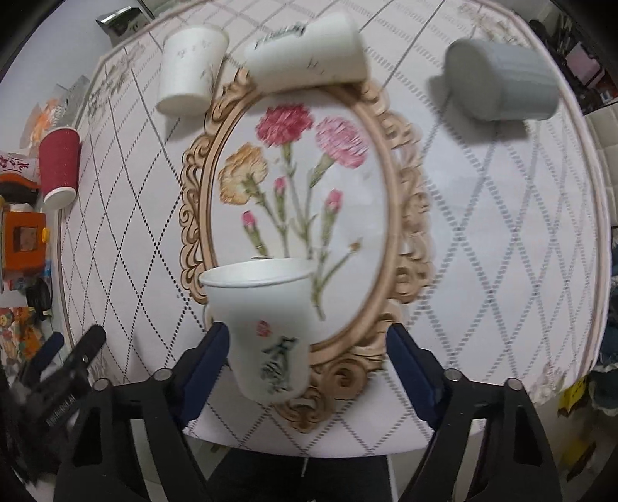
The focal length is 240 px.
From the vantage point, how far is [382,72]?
168 millimetres

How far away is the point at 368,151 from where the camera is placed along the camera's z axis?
0.575 feet

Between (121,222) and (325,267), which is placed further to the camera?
(121,222)

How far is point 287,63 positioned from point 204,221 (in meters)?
0.152

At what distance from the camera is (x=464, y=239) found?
16.8 centimetres

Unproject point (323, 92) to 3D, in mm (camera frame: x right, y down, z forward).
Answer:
(15, -155, 177)

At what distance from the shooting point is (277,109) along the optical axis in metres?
0.183

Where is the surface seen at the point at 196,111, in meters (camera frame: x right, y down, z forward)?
(-0.112, -0.151, 0.186)

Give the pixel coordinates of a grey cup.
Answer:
[502,80]

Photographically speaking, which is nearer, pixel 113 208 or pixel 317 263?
pixel 317 263

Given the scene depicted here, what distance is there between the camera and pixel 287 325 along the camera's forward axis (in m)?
0.134

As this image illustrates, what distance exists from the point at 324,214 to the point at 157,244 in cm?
16.8

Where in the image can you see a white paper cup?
(265,329)

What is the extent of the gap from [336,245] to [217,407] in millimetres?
208

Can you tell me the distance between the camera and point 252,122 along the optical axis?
187mm

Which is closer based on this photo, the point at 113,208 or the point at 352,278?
the point at 352,278

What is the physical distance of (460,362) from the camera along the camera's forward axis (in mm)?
172

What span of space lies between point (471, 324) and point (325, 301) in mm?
135

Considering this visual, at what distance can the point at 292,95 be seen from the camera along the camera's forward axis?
0.181 meters
